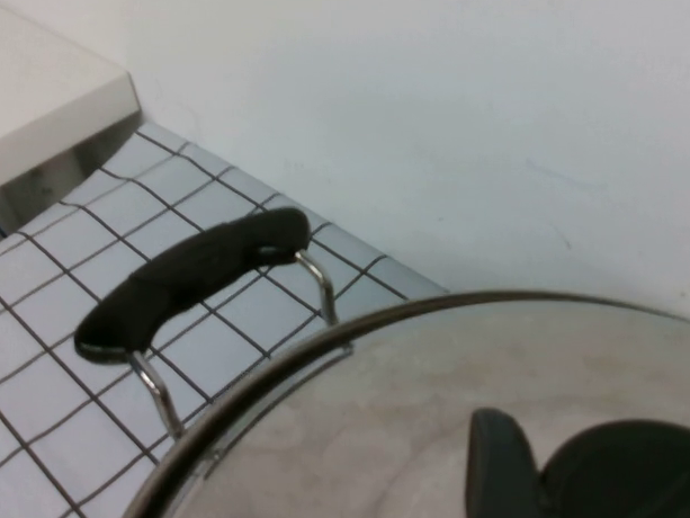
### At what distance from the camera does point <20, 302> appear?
0.435 m

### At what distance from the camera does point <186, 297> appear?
0.217 m

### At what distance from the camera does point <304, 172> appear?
0.455 m

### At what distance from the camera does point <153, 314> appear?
0.209 m

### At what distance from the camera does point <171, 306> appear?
0.214 m

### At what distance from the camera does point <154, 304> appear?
0.210 m

